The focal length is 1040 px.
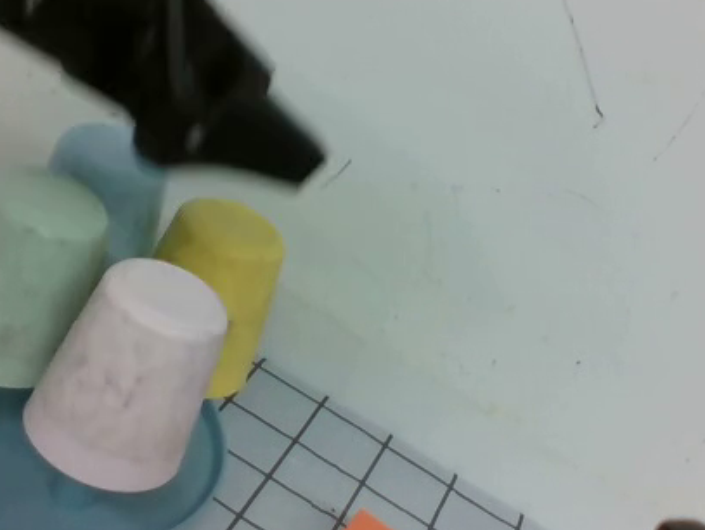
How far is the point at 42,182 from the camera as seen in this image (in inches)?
16.01

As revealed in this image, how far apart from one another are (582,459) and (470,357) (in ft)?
0.264

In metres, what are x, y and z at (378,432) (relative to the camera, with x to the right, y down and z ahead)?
(0.015, 0.093, 0.581)

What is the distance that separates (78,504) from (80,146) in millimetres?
156

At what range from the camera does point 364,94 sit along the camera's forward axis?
50.7 centimetres

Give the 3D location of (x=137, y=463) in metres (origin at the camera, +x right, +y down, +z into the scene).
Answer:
(-0.083, 0.077, 0.399)

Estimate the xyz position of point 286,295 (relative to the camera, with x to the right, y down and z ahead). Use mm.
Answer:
(-36, 17, 569)

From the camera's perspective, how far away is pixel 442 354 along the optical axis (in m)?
0.554

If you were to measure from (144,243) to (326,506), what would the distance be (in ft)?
0.538

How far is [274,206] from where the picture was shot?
1.799 ft

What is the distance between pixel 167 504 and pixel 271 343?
13.5 cm

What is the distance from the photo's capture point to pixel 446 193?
515mm

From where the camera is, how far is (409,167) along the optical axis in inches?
20.29

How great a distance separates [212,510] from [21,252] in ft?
0.544

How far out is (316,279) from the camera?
559 millimetres

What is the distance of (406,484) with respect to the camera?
55.9cm

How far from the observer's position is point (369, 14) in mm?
489

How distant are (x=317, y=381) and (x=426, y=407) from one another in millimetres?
63
